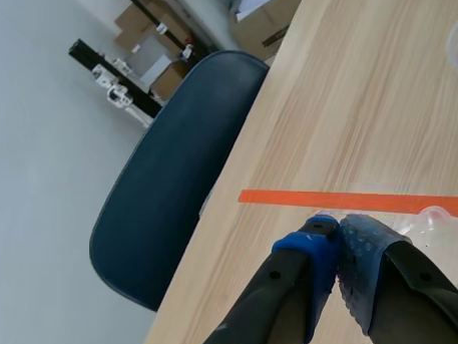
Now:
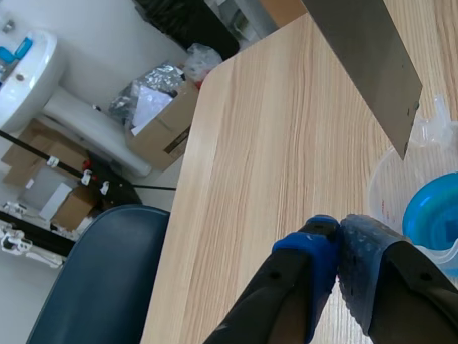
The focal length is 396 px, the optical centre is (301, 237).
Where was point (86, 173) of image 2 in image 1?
[188, 46]
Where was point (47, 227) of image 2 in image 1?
[146, 91]
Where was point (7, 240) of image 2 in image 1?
[113, 91]
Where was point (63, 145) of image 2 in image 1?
[171, 18]
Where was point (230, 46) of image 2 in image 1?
out of view
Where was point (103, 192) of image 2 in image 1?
hidden
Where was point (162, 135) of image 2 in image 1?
[264, 26]
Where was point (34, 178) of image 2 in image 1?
[140, 44]
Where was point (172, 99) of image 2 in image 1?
out of view
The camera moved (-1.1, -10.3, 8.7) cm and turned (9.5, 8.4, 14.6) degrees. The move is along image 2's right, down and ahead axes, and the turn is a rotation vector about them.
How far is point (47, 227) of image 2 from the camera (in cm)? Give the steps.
In image 1: (146, 91)
Lens distortion: small
Corrected for the turn = (146, 91) rotated by (-9.5, -8.4, -14.6) degrees = (57, 205)
Disparity in y = 205 - 227 = -22 px
Pixels from centre = 205 - 237 = -32 px
Depth = (focal length * move down - pixels from centre * move ahead) / disparity = (396 * (-10.3) - (-32) * 8.7) / (-22) = (-4078.8 - (-278.4)) / (-22) = -3800.4 / (-22) = 172.7 cm
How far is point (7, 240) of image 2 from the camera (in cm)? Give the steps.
In image 1: (113, 91)
Lens distortion: small
Corrected for the turn = (113, 91) rotated by (-9.5, -8.4, -14.6) degrees = (20, 213)
Disparity in y = 213 - 240 = -27 px
Pixels from centre = 213 - 237 = -24 px
Depth = (focal length * move down - pixels from centre * move ahead) / disparity = (396 * (-10.3) - (-24) * 8.7) / (-27) = (-4078.8 - (-208.8)) / (-27) = -3870 / (-27) = 143.3 cm
